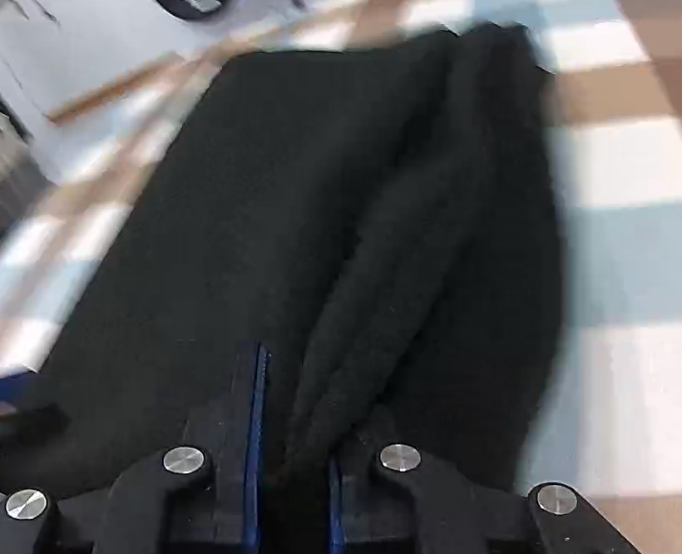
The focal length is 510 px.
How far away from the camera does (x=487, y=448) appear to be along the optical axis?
0.560ft

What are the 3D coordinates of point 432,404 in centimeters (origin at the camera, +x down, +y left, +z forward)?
(4.5, -3.3, 17.7)

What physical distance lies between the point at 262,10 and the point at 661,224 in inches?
92.20

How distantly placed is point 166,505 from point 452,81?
0.987 feet

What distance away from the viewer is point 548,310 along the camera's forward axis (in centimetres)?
20.3

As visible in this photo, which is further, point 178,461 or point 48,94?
point 48,94

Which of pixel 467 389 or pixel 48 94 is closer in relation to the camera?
pixel 467 389

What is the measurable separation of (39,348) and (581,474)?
0.40m

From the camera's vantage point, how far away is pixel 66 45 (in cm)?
253.5

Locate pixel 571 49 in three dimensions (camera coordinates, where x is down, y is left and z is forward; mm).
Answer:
(-170, -184, 339)

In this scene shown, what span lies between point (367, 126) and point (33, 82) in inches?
136.37

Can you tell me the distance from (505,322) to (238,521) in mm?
152

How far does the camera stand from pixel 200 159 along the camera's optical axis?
0.35m

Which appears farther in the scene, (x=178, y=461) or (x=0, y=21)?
(x=0, y=21)

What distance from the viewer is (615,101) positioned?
0.28 m

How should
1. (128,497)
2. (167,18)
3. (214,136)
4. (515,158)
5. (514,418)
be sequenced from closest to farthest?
(128,497) → (514,418) → (515,158) → (214,136) → (167,18)

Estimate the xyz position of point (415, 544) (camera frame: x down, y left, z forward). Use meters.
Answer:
(0.041, -0.012, 0.070)

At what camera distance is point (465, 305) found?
200mm

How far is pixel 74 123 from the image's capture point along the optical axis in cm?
271.2

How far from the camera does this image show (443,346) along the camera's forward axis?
190 millimetres

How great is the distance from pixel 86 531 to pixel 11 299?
1.579 feet

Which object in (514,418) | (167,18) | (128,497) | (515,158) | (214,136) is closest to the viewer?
(128,497)

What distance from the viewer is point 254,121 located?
1.178 ft
